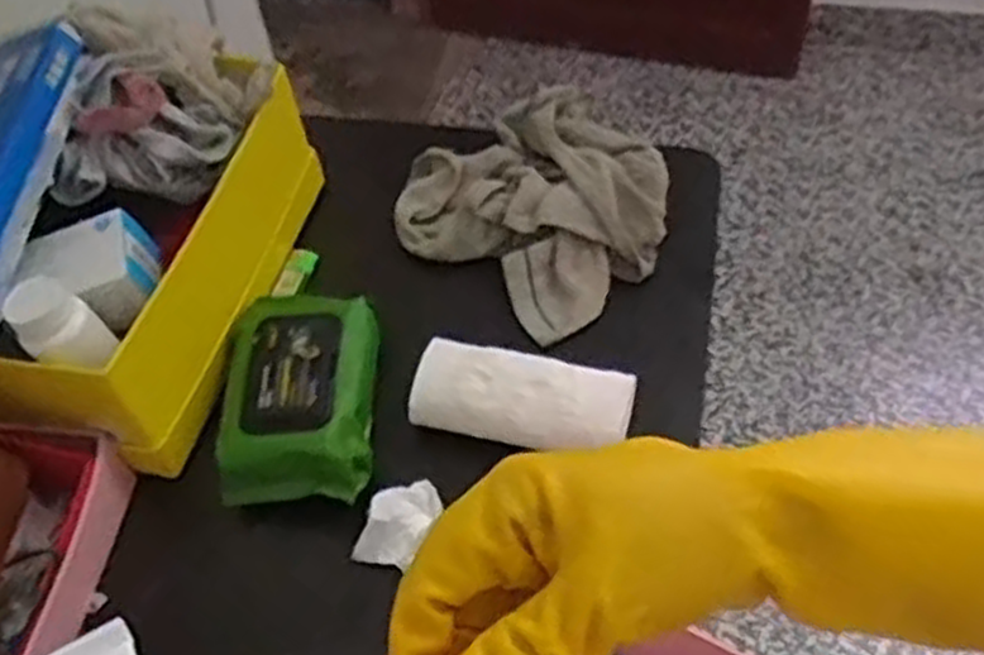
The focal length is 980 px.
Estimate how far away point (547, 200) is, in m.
0.759
